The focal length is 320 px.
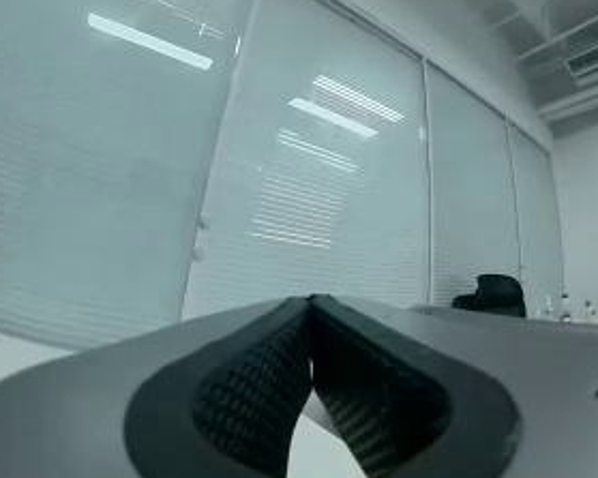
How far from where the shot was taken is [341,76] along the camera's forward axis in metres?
1.290

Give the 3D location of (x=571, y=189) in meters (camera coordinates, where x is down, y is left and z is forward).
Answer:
(-0.287, -2.637, 2.629)

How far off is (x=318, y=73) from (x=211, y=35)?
48.1 centimetres

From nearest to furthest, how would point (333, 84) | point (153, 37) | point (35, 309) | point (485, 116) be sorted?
1. point (35, 309)
2. point (153, 37)
3. point (333, 84)
4. point (485, 116)

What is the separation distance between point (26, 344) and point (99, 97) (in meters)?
0.710

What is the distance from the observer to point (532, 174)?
2375 millimetres

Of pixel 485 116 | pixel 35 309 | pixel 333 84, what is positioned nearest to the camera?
pixel 35 309

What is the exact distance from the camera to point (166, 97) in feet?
3.003

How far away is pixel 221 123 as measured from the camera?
1.008 m

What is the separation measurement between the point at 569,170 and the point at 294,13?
122.53 inches

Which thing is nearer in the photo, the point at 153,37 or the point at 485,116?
the point at 153,37

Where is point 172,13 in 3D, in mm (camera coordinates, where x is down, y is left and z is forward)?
(-762, 462, 900)

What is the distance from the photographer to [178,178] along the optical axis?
3.125 feet

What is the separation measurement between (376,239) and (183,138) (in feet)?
2.810

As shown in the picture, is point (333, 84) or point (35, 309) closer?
point (35, 309)

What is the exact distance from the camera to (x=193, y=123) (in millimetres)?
969

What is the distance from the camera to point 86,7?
2.445 ft

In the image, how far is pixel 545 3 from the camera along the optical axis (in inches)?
72.86

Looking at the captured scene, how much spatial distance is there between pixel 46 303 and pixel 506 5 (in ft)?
11.786

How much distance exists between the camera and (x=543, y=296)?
2318 millimetres

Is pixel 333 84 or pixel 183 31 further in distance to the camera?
pixel 333 84

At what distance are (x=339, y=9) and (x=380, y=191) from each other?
929mm

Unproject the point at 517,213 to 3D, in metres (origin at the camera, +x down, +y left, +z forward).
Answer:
(-0.096, -1.571, 2.125)
